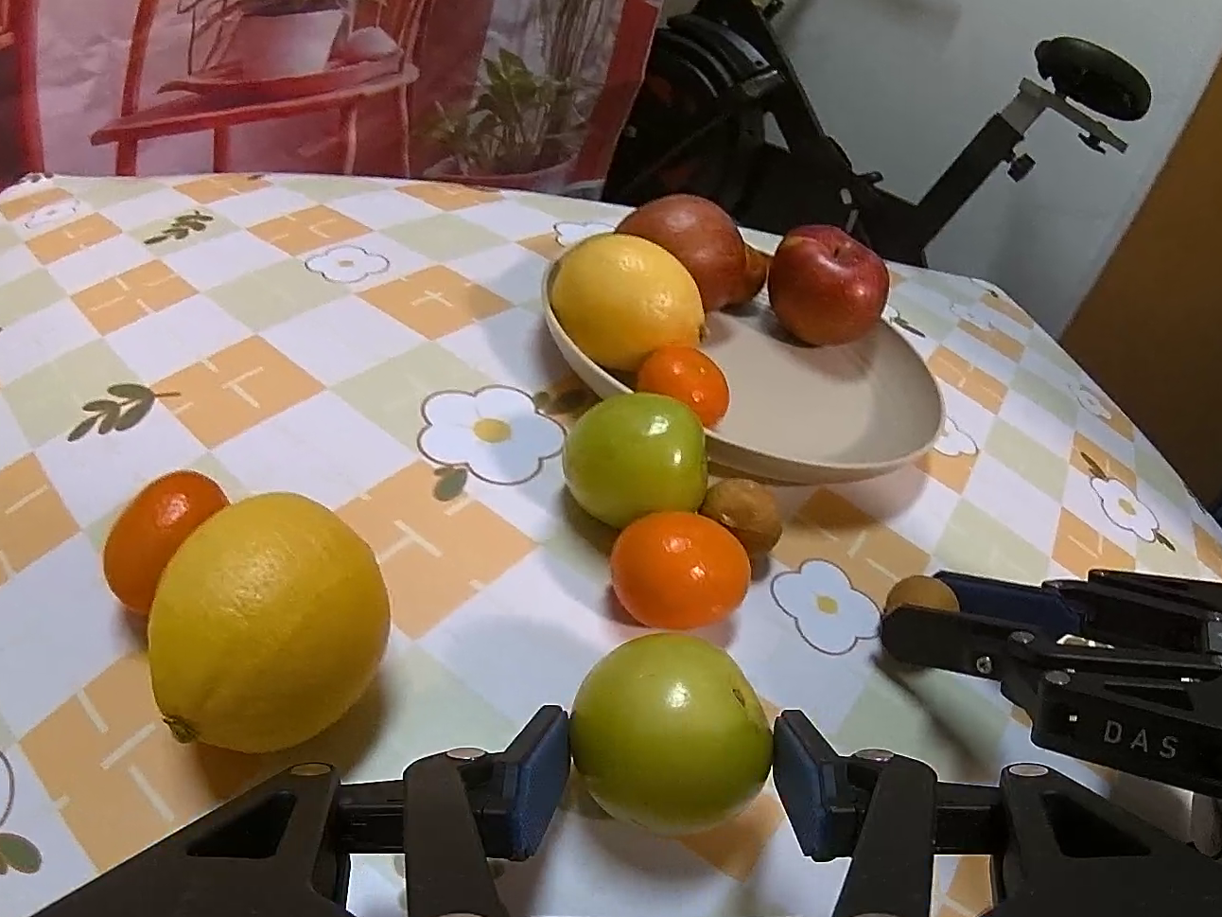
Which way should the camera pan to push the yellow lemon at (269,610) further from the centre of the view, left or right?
right
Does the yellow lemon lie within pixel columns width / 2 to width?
no
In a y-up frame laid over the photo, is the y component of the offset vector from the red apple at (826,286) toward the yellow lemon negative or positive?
negative
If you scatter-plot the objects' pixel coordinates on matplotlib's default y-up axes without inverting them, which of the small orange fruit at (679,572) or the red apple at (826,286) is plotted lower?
the red apple
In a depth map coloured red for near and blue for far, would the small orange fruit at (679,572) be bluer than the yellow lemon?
yes
